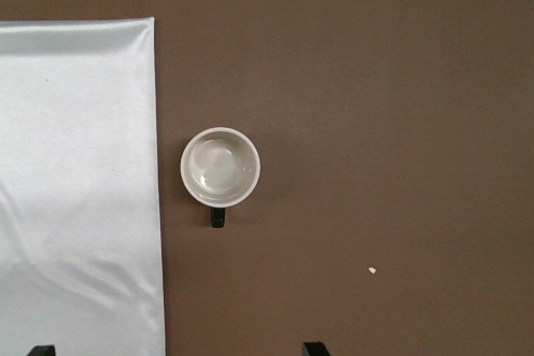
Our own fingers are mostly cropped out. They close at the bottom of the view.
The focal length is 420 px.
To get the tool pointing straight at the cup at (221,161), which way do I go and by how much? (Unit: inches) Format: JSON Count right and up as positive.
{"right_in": 1.3, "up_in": 2.4}
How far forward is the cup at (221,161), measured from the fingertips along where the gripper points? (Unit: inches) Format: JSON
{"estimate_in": 16.7}
